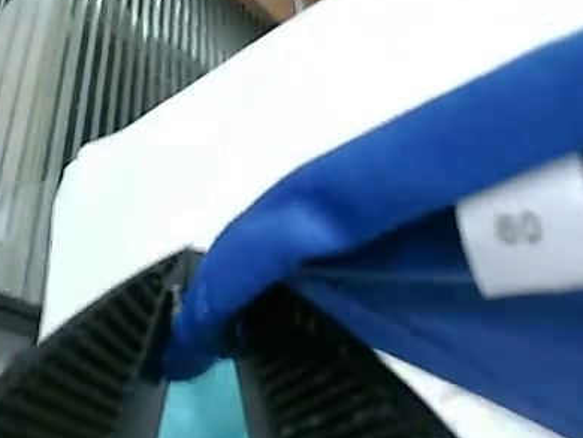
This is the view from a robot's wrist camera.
1. the depth at the spot at pixel column 350, row 361?
(A) 10.1 cm
(B) 4.8 cm
A
2. the depth at the spot at pixel column 33, row 45?
(A) 124.1 cm
(B) 79.4 cm
B
3. the depth at the spot at pixel column 36, row 186?
(A) 129.0 cm
(B) 42.1 cm
(C) 73.7 cm
C
4. the depth at the spot at pixel column 242, row 290?
(A) 6.7 cm
(B) 10.9 cm
B
5. the depth at the spot at pixel column 76, row 374?
(A) 9.4 cm
(B) 5.1 cm
A
